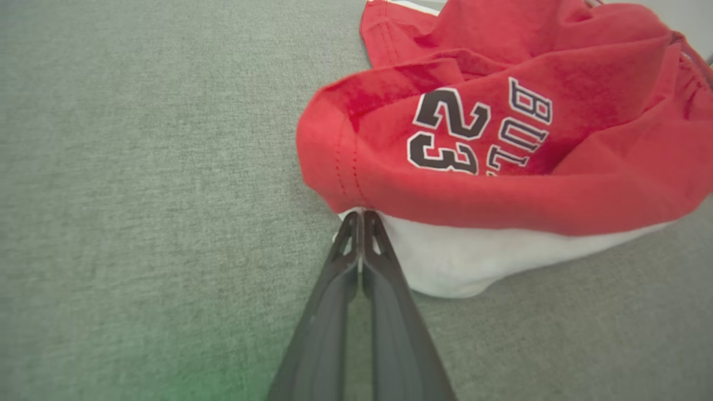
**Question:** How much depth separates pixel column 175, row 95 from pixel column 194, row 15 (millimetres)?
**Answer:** 54 mm

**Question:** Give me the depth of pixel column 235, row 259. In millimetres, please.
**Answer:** 100 mm

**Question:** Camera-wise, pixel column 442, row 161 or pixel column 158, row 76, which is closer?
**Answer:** pixel column 442, row 161

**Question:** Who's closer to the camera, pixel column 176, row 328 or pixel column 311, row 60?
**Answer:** pixel column 176, row 328

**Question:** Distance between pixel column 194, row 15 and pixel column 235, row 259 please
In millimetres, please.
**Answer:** 199 mm

